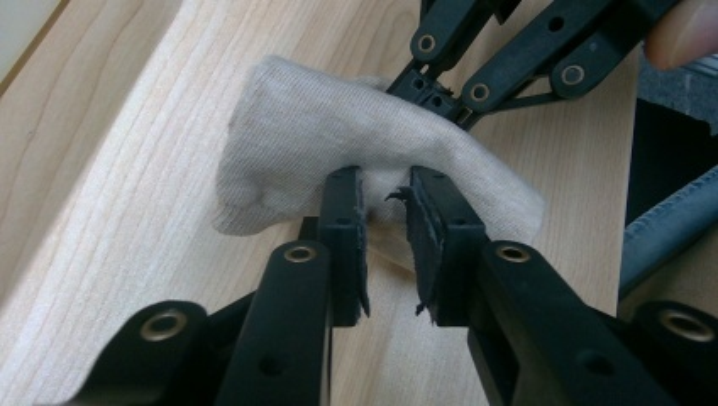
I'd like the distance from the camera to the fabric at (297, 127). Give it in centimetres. Estimated at 7.8 cm.
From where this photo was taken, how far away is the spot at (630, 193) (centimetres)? The camera is 24.4 cm from the spot at (630, 193).
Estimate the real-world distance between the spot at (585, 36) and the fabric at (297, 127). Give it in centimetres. I get 7.6 cm.
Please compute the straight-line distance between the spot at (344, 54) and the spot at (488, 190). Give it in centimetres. It's about 10.6 cm.
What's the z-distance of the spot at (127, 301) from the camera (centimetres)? Close to 12.5 cm.
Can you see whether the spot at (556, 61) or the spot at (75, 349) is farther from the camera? The spot at (75, 349).
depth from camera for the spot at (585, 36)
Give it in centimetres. The spot at (585, 36) sits about 9.2 cm away.
